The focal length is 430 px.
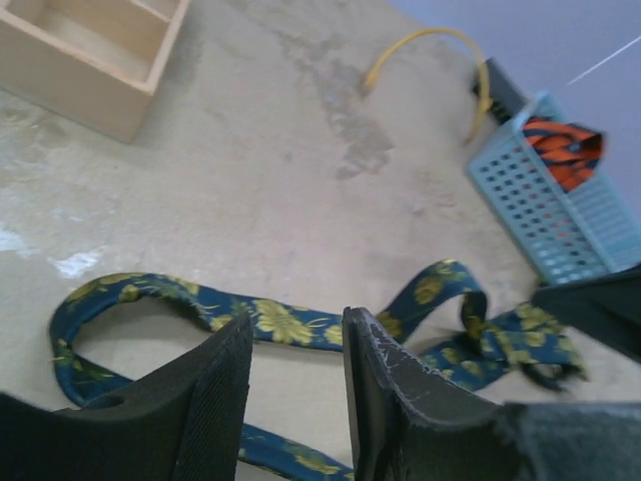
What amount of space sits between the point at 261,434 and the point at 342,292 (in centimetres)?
13.0

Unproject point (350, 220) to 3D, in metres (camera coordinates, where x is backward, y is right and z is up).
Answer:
(-0.391, 0.027, 0.018)

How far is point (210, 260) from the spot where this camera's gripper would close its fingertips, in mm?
161

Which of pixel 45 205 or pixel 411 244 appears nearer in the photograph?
pixel 45 205

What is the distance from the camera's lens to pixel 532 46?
2.502ft

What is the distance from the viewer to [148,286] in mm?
224

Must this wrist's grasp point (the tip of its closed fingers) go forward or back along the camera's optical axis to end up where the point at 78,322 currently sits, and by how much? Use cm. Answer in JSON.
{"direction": "forward", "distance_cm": 5.5}

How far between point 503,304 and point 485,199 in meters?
0.145

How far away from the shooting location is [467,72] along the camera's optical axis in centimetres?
69.4

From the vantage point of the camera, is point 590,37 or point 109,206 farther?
point 590,37

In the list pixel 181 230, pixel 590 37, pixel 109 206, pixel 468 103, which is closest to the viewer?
pixel 109 206

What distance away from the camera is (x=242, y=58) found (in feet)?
1.274

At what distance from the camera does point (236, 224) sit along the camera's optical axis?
1.039 ft

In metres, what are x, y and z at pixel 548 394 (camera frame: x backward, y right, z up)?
(-0.475, 0.257, -0.173)

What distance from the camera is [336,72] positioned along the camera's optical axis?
46.8cm

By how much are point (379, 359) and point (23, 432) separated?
72 millimetres

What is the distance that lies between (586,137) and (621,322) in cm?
39.9

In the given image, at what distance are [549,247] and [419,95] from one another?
0.840 ft

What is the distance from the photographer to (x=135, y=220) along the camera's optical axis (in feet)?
0.892

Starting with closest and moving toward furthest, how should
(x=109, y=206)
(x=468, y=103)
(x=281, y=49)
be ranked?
(x=109, y=206)
(x=281, y=49)
(x=468, y=103)

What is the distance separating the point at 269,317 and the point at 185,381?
0.672ft

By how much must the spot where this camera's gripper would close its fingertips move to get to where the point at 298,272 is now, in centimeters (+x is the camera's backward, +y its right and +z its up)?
(-18.5, -1.1, 0.2)

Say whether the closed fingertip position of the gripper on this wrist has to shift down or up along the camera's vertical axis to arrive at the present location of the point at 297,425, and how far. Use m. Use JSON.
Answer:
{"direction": "down", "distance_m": 0.096}

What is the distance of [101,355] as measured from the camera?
23.2 centimetres

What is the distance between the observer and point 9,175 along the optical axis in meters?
0.239

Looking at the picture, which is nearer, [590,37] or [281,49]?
[281,49]

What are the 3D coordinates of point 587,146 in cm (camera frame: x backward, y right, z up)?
(-59.7, 37.6, 13.2)
